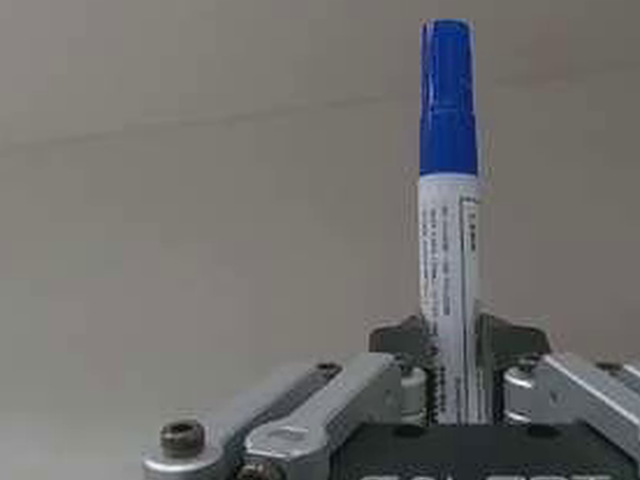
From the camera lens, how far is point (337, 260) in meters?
0.505

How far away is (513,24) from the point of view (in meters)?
0.375

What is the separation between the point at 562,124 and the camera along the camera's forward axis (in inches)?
17.64

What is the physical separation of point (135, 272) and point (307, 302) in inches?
4.85

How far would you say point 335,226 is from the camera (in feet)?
1.665

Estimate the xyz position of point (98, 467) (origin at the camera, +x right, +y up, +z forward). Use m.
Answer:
(-0.130, -0.133, 0.573)

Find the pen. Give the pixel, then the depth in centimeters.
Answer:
[451,233], 21.9 centimeters

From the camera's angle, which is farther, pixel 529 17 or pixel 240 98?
pixel 240 98

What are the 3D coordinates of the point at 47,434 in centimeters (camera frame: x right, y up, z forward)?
(-16.7, -11.9, 59.6)

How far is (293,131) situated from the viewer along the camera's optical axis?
0.526 meters

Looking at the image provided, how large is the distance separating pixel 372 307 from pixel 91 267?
19.9cm

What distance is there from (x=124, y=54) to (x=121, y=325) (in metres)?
0.204

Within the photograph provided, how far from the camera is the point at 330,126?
20.26 inches

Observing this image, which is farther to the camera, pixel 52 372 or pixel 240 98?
pixel 52 372

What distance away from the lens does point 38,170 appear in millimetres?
625

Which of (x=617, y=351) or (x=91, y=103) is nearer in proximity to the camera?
(x=617, y=351)

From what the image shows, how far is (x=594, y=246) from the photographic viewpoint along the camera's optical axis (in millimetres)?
435

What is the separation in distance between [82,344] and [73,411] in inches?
1.60
